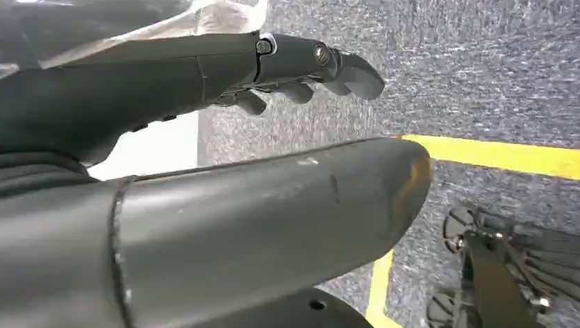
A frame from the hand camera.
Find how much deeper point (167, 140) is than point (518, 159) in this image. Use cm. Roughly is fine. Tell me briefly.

Depth-wise, point (167, 140) exceeds point (518, 159) by 112 cm.

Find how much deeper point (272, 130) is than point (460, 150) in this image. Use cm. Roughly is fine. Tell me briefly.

Depth-wise, point (272, 130) exceeds point (460, 150) by 51 cm.

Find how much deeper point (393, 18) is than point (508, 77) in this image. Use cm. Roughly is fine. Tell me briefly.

Depth-wise, point (393, 18) exceeds point (508, 77) by 17 cm.

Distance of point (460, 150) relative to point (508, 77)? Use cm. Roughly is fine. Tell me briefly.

A straight line from point (508, 77) to point (460, 150) would be 15 cm long.

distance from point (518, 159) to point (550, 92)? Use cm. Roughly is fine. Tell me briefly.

The Euclidean distance from point (518, 159) to point (550, 92) measures 11 cm.

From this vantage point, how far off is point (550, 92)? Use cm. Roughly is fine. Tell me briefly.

The estimated depth of point (550, 92) from the camera is 47 cm.

